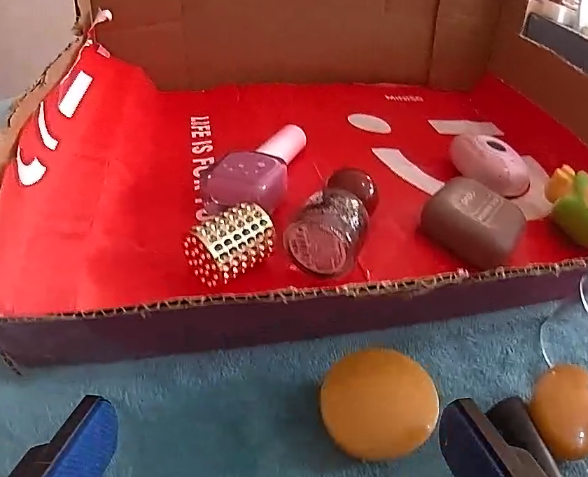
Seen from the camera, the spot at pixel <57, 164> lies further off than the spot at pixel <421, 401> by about 6.2 centimeters.
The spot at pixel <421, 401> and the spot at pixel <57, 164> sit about 18.6 centimeters from each other.
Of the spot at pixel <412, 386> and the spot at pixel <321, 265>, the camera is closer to the spot at pixel <412, 386>.
